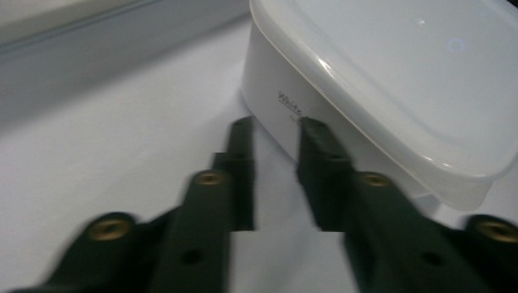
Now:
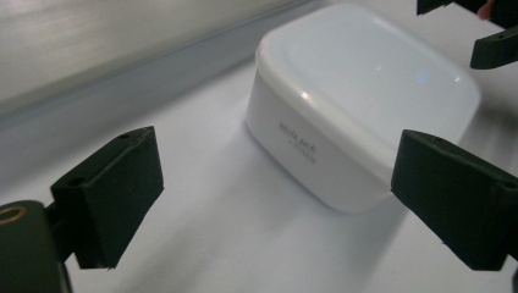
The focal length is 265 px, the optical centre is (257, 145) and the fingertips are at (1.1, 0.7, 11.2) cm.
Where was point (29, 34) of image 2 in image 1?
out of view
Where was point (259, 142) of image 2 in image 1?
[256, 116]
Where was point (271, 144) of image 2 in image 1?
[269, 120]
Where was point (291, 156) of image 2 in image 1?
[292, 137]
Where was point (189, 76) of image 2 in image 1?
[177, 31]
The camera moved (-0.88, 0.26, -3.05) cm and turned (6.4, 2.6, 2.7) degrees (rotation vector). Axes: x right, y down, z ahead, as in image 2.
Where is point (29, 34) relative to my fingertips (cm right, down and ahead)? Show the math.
Same point in image 1: out of view, so can't triangulate
Depth ≈ 16.7 cm
Right of the camera ≈ -14.5 cm
Down from the camera ≈ -7.1 cm
From the fingertips = (right, down, depth) - fingertips = (-14.5, -7.1, 16.7) - (1.1, 0.7, 11.2) = (-15.6, -7.8, 5.5) cm
Between the fingers? no
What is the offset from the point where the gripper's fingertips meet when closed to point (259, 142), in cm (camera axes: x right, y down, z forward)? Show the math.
Same point in image 1: (256, 116)
Lens distortion: small
Corrected for the turn = (256, 116) rotated by (-6.4, -2.6, -2.7) degrees = (243, 146)
Parallax in x = 243 - 259 = -16 px
Pixels from centre = 243 - 257 = -14 px
Depth = (focal length * move right - pixels from centre * move ahead) / parallax = (265 * (-0.88) - (-14) * (-3.05)) / (-16) = (-233.2 - 42.7) / (-16) = -275.9 / (-16) = 17.2 cm
Right of the camera = (x - centre x) * depth / focal length = (259 - 257) * 17.2 / 265 = 0.1 cm
Down from the camera = (y - centre y) * depth / focal length = (142 - 145) * 17.2 / 265 = -0.2 cm
From the fingertips = (right, down, depth) - fingertips = (0.1, -0.2, 17.2) - (1.1, 0.7, 11.2) = (-1.0, -0.9, 6.0) cm
Between the fingers? no
